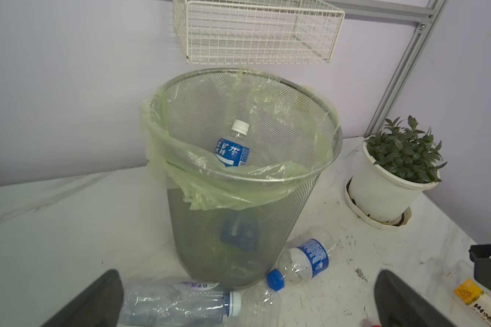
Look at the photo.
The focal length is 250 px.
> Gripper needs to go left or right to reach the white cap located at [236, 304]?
left
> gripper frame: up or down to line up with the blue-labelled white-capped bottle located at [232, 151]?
down
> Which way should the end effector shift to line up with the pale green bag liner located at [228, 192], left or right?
left
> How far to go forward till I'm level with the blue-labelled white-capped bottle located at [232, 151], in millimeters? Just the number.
286
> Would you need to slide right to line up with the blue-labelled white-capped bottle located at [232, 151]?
No.
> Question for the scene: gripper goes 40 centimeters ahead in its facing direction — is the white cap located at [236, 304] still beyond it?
No.
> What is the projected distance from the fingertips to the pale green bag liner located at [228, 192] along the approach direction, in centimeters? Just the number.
14.8
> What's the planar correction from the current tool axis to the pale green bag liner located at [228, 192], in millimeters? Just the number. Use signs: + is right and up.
[-21, -71]
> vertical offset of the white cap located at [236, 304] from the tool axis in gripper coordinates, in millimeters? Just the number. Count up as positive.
-296
